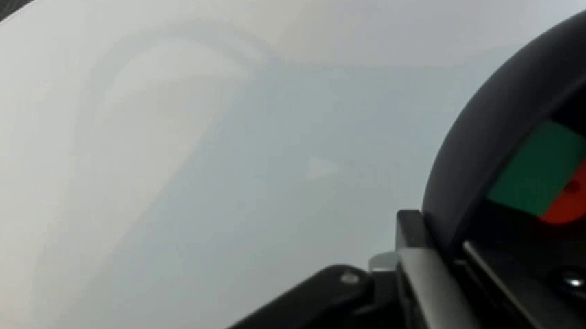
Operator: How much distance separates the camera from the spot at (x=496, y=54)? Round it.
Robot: Roughly 12 inches.
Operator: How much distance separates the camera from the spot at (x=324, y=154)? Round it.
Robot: Roughly 13 inches.
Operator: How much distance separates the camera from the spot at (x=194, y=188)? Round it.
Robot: Roughly 13 inches.
